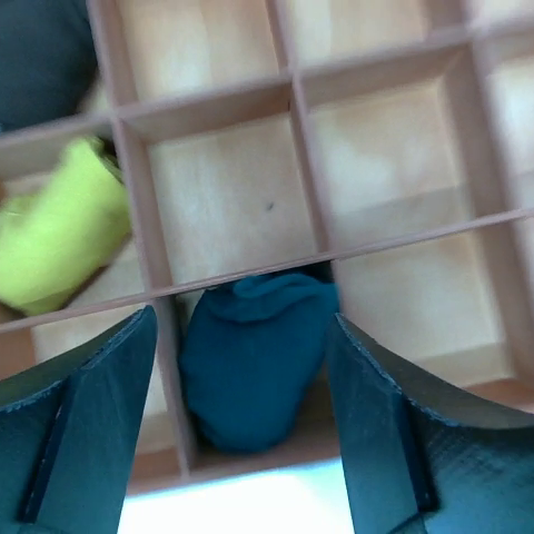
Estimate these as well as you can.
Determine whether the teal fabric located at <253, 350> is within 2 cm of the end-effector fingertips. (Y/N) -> N.
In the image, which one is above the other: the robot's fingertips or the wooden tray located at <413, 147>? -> The wooden tray located at <413, 147>.
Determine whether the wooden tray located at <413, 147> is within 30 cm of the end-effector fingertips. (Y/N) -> Y.
